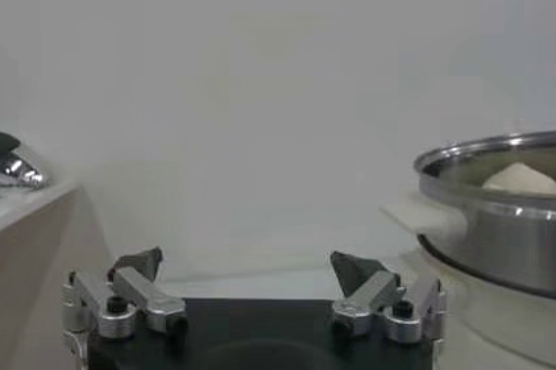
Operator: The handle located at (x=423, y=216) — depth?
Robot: 14 in
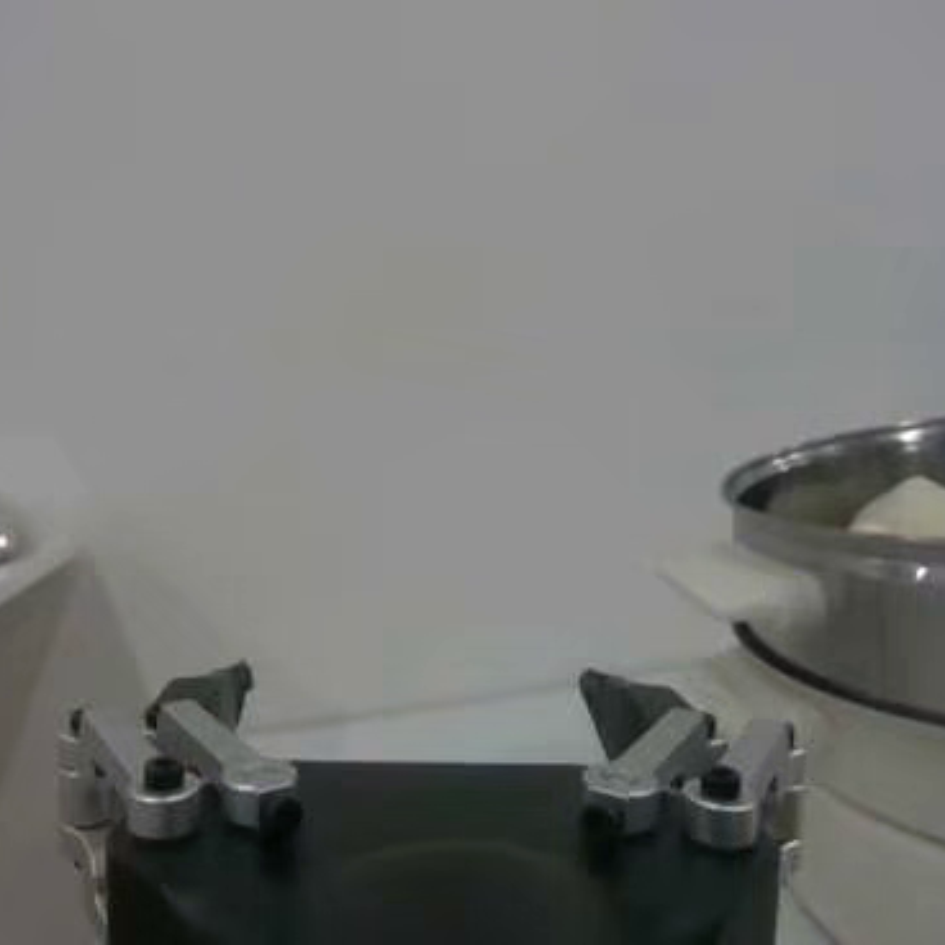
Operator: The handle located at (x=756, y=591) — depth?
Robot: 15 in
